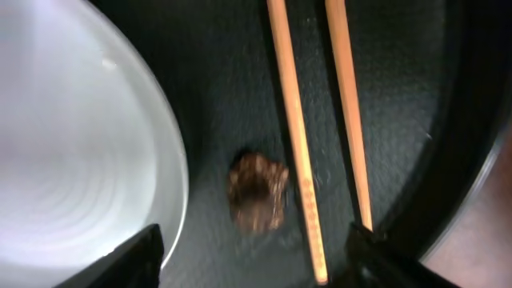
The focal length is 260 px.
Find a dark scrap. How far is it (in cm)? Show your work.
Position in the image: (258, 194)
Edge pixels: (227, 190), (283, 196)
Size in pixels = sqrt((283 - 227)^2 + (196 - 190)^2) = 56 px
Real size ≈ 3.1 cm
Distance = focal length * real size / size in pixels = 260 * 3.1 / 56 = 14.4 cm
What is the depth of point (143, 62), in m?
0.121
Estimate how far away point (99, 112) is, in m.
0.127
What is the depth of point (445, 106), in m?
0.131
